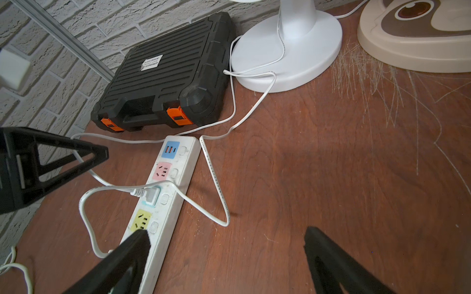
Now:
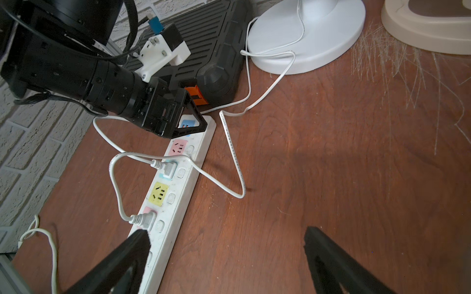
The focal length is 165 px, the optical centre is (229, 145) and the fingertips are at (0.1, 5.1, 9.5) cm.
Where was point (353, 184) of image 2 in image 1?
[339, 207]
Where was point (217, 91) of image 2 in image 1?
[201, 111]
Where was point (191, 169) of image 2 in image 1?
[175, 195]
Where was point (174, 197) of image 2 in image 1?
[157, 226]
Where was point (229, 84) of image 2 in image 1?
[213, 104]
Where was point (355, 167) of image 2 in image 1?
[340, 189]
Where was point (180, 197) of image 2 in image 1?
[163, 225]
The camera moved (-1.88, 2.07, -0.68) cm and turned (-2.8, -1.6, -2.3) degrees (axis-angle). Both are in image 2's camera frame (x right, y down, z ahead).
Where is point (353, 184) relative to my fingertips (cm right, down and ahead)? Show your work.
Same point in image 1: (339, 207)
Lens distortion: small
Corrected for the turn = (339, 207) rotated by (2.8, 1.6, 2.3) degrees = (341, 203)
Parallax in y = 203 - 184 = 19 px
Pixels from centre = 203 - 145 = 58 px
Depth = (focal length × move down - pixels from centre × move ahead) / parallax = (165 × 2.07 - 58 × (-0.68)) / 19 = (341.55 - (-39.44)) / 19 = 380.99 / 19 = 20.1 cm
Right of the camera ≈ 15.2 cm
Down from the camera ≈ 4.4 cm
From the fingertips = (right, down, depth) - fingertips = (15.2, 4.4, 20.1) - (0.1, 5.1, 9.5) = (15.1, -0.7, 10.6) cm
If I closed now, would that point be between the fingertips? no
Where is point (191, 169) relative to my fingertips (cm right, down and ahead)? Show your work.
Same point in image 1: (175, 195)
Lens distortion: small, but non-square pixels can throw off triangulation
Depth ≈ 27.9 cm
Right of the camera ≈ -6.3 cm
Down from the camera ≈ 3.8 cm
From the fingertips = (right, down, depth) - fingertips = (-6.3, 3.8, 27.9) - (0.1, 5.1, 9.5) = (-6.4, -1.3, 18.4) cm
If I closed now, would that point be between the fingertips? no
